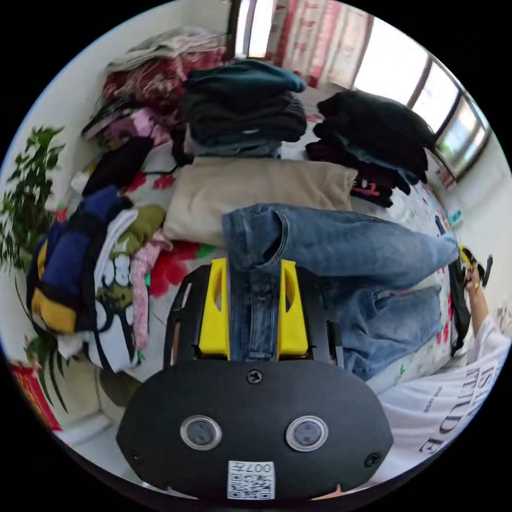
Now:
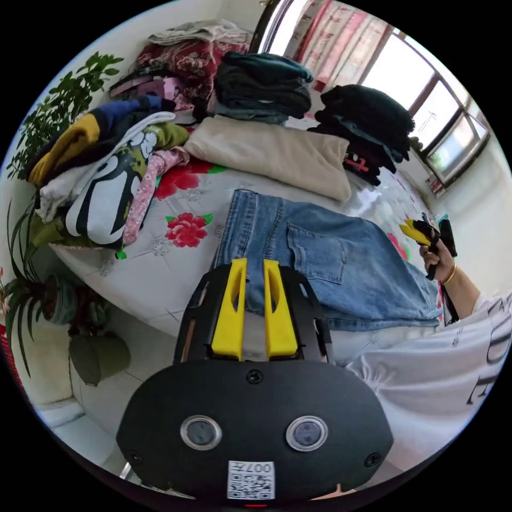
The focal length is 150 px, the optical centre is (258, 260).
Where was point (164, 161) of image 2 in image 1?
[147, 263]
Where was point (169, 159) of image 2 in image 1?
[151, 256]
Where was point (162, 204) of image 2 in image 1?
[160, 305]
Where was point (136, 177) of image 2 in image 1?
[127, 309]
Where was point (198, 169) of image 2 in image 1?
[185, 254]
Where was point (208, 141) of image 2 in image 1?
[187, 217]
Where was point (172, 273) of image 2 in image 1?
hidden
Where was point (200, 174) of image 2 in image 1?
[189, 261]
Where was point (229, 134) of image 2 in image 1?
[212, 192]
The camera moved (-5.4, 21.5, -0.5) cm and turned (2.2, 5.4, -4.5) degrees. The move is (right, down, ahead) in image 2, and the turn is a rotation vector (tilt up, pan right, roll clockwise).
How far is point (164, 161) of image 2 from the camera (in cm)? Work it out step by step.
Match in image 1: (147, 263)
Lens distortion: too large to triangulate
Estimated depth: about 25.1 cm
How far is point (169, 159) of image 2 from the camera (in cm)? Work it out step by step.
Match in image 1: (151, 256)
Lens distortion: too large to triangulate
Estimated depth: about 26.5 cm
